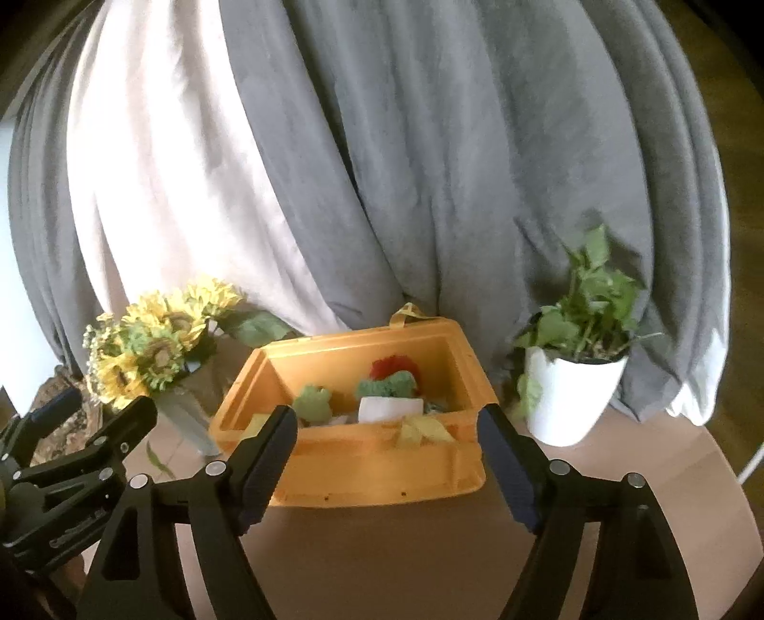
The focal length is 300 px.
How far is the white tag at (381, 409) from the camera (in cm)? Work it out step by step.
True size: about 7.4 cm
Edges: (358, 409), (423, 409)
Apparent size = 423 - 358 = 65 px
Depth = focal length * true size / apparent size = 300 * 7.4 / 65 = 34.2 cm
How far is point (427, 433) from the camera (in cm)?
22.6
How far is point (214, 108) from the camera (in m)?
0.299
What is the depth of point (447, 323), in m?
0.389
